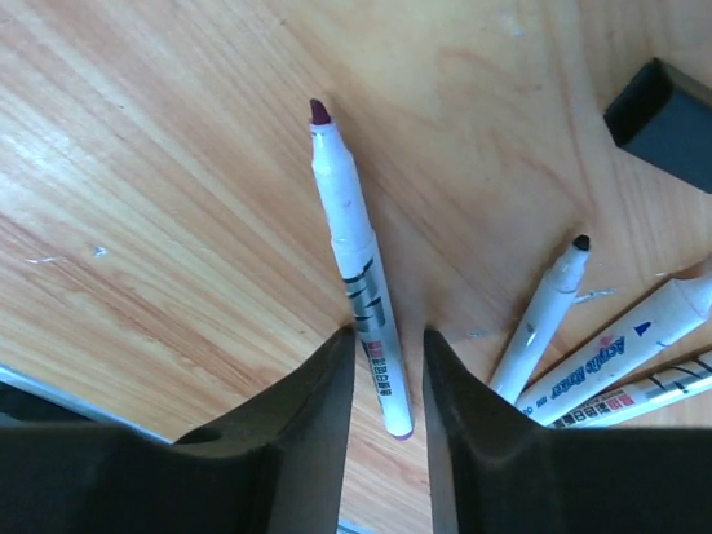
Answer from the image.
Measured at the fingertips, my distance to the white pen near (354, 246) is 49 millimeters.
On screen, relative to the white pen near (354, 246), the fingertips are lower.
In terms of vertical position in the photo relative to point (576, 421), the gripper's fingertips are further up.
